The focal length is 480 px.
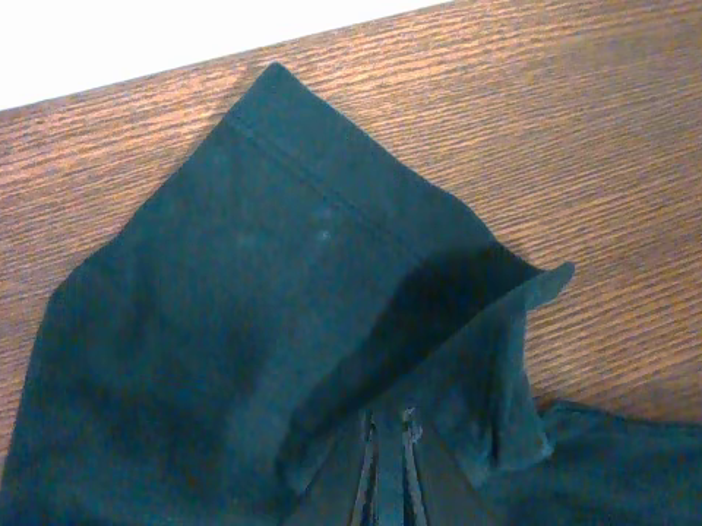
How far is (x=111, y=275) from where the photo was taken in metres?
0.153

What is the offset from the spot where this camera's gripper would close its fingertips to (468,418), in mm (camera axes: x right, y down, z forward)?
(27, 13, 46)

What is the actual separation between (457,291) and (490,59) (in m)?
0.087

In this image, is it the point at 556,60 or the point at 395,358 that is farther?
the point at 556,60

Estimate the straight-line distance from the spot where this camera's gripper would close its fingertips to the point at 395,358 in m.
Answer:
0.052

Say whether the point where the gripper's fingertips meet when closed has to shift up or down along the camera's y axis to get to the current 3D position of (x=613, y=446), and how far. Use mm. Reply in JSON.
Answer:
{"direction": "down", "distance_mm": 21}

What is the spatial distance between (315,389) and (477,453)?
52 mm

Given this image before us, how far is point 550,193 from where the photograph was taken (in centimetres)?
15.7

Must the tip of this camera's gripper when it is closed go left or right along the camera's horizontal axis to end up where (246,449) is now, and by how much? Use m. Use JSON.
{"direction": "left", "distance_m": 0.038}

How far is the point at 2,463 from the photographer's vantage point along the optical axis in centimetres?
14.3

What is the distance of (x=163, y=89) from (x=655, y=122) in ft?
0.573

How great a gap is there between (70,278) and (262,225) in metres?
0.060

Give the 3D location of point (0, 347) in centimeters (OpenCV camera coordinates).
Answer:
(-10.4, 2.5, 15.0)

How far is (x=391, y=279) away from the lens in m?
0.152

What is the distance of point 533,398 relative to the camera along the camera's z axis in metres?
0.142

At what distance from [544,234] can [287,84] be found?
10.2cm

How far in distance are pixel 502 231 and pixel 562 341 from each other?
0.040 m

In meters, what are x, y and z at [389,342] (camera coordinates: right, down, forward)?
(0.012, 0.025, 0.147)

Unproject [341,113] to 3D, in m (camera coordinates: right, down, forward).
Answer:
(-0.003, -0.052, 0.165)

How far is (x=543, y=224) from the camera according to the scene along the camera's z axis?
0.155 m

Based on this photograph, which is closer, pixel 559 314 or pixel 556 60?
pixel 559 314

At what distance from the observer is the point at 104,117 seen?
0.546 ft

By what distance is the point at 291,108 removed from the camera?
0.538ft

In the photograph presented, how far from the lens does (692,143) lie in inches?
6.30

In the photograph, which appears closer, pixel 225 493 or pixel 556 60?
pixel 225 493
